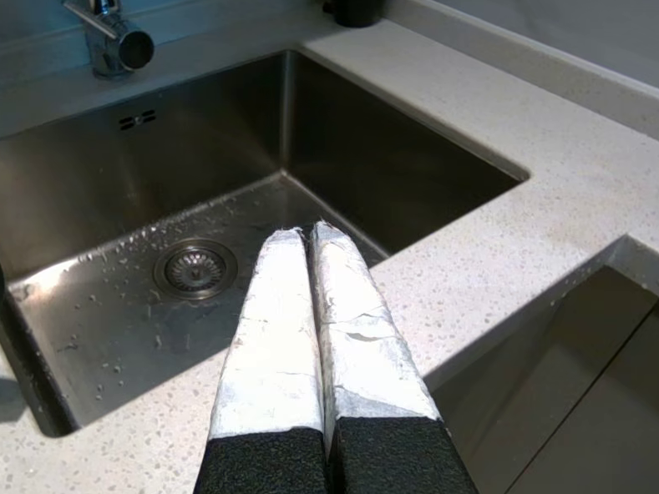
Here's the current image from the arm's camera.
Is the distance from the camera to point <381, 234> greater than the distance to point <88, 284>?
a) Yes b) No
a)

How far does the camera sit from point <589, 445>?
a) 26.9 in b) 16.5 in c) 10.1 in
a)

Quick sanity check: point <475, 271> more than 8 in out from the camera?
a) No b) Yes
b)

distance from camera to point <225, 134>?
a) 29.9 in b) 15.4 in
a)

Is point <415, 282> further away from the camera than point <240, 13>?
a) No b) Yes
a)

